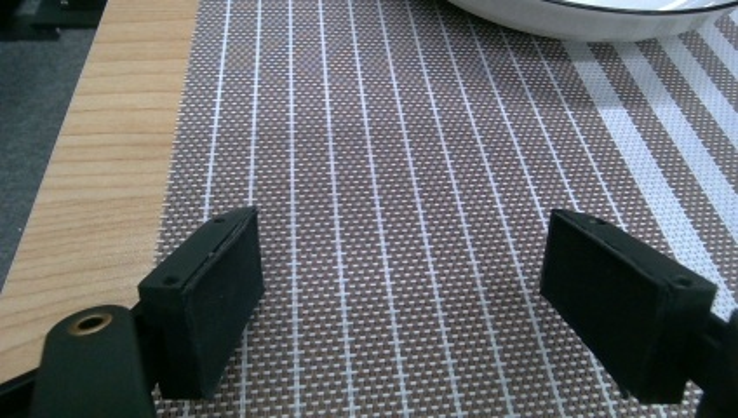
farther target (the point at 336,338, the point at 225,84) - The point at 225,84.
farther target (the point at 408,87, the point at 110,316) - The point at 408,87.
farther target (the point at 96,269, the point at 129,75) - The point at 129,75.
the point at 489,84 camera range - 14 cm.
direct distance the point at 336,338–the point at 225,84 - 10 cm.
